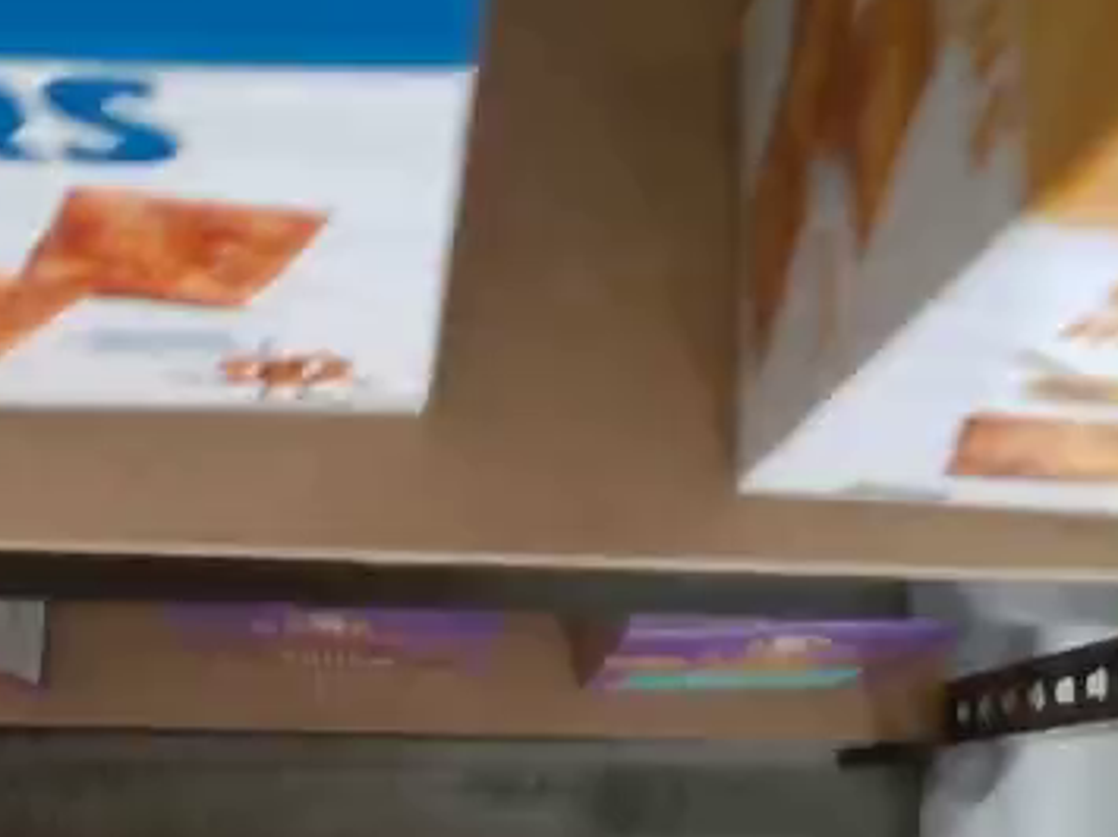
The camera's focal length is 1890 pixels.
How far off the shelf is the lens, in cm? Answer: 27.9
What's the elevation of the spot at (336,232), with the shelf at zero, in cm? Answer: 8.9
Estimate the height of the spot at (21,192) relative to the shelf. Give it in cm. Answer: 10.1
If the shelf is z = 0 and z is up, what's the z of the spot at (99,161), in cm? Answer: 11.0
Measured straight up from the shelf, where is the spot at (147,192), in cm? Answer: 10.2
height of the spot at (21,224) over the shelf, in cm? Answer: 9.2
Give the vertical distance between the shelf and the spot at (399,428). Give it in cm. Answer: 0.0
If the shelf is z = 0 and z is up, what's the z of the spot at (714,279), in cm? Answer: 0.0
